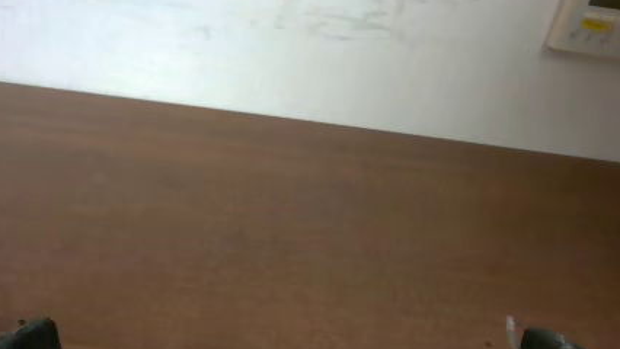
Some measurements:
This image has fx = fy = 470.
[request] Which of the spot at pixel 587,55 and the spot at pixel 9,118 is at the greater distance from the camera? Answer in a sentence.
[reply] Measured from the camera, the farther of the spot at pixel 587,55 and the spot at pixel 9,118 is the spot at pixel 587,55.
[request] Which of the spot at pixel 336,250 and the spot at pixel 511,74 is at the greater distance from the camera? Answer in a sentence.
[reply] Measured from the camera, the farther of the spot at pixel 336,250 and the spot at pixel 511,74 is the spot at pixel 511,74.
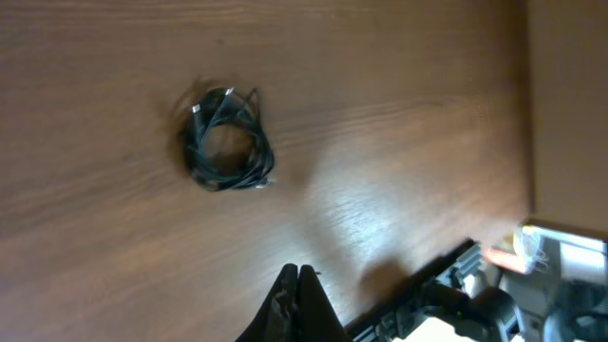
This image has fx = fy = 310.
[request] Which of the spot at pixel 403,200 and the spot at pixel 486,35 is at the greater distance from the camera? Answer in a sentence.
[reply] Measured from the camera, the farther of the spot at pixel 403,200 and the spot at pixel 486,35 is the spot at pixel 486,35.
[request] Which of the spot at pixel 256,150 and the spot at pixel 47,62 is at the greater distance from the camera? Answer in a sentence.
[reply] Measured from the camera, the farther of the spot at pixel 256,150 and the spot at pixel 47,62 is the spot at pixel 256,150.
